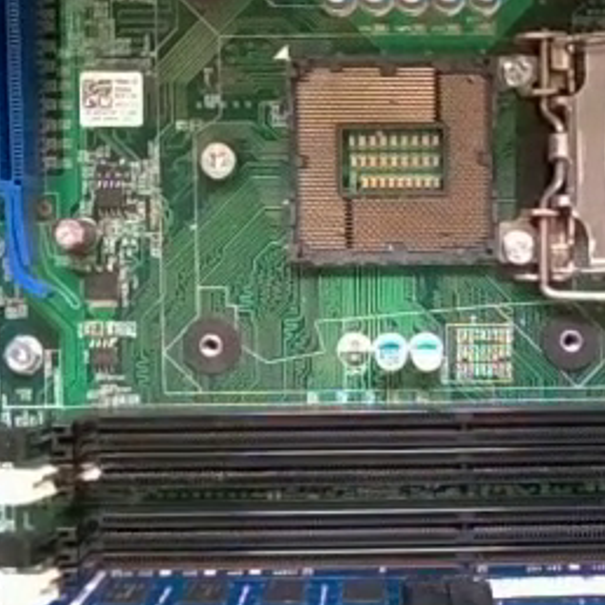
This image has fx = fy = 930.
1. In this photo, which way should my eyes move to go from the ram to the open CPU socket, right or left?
right
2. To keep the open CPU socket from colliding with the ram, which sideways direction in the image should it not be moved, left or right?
left
